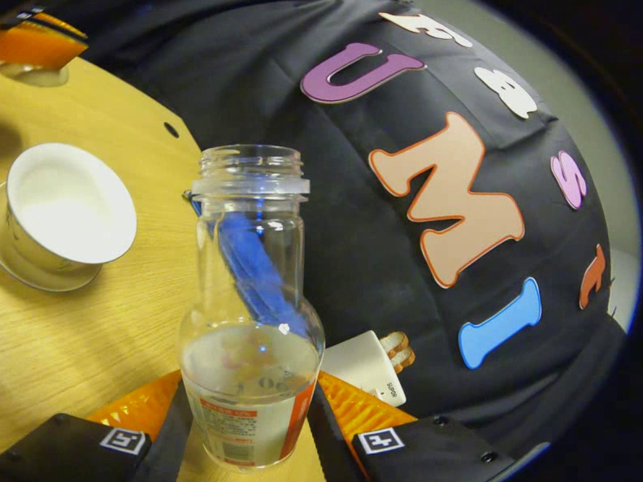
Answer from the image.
<question>How much distance lies between the surface at (x=341, y=329) and the surface at (x=53, y=345), point to point (cm)?</question>
<answer>The 3D distance between the surface at (x=341, y=329) and the surface at (x=53, y=345) comes to 55.7 cm.</answer>
<question>Please give distance of the surface at (x=135, y=162) from the surface at (x=311, y=162). (Unit: cm)</question>
<answer>In the real scene, the surface at (x=135, y=162) and the surface at (x=311, y=162) are separated by 38.2 cm, point to point.</answer>
<question>How far is the surface at (x=311, y=162) from me, looking through this camera (cm)?</question>
<answer>The depth at the surface at (x=311, y=162) is 58.0 cm.</answer>
<question>Which is nearest the camera out of the surface at (x=135, y=162) and the surface at (x=260, y=152)?</question>
<answer>Between the surface at (x=260, y=152) and the surface at (x=135, y=162), the nearer to the camera turns out to be the surface at (x=260, y=152).</answer>
<question>What is the direct line distance between the surface at (x=157, y=202) and the surface at (x=260, y=152) (cm)?</question>
<answer>Measured in 3D, the distance from the surface at (x=157, y=202) to the surface at (x=260, y=152) is 32.1 cm.</answer>
<question>Is the surface at (x=157, y=202) in excess of 60 cm from the lens? (Y/N)</question>
<answer>N.</answer>
<question>Estimate the camera's range to the surface at (x=53, y=345). (Unit: cm)</question>
<answer>The surface at (x=53, y=345) is at a depth of 7.9 cm.</answer>
